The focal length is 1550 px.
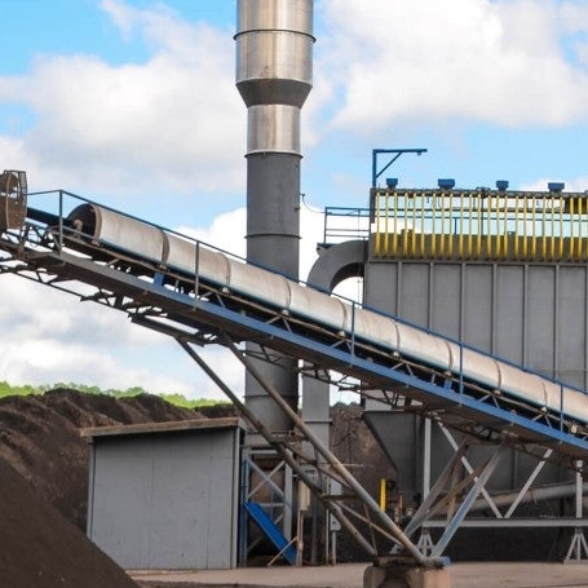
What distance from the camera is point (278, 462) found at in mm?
40410

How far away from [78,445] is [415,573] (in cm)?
3414

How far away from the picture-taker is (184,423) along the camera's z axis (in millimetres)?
39571

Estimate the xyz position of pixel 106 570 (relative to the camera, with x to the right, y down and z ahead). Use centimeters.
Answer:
(-270, 398, 2233)

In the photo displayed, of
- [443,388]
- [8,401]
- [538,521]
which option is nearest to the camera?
[443,388]

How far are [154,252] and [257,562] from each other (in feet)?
56.7

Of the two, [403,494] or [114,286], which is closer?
[114,286]

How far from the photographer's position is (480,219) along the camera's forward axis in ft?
134

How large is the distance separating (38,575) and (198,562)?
721 inches

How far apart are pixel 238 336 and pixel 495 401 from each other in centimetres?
565

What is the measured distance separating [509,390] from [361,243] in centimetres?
1283

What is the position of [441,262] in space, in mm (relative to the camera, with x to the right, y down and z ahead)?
(3885, -818, 40818)

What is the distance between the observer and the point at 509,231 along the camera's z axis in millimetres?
40897

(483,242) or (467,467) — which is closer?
(467,467)

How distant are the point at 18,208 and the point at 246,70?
1587 centimetres

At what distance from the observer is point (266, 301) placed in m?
25.5

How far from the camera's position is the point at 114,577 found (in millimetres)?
22388

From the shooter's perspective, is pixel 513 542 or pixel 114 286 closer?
pixel 114 286

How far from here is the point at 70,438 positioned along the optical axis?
6056cm

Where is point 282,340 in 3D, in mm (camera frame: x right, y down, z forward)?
(-193, 773, 25742)

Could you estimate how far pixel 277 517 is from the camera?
41171 millimetres

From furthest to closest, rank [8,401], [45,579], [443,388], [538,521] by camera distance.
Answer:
[8,401], [538,521], [443,388], [45,579]

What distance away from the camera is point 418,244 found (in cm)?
4079
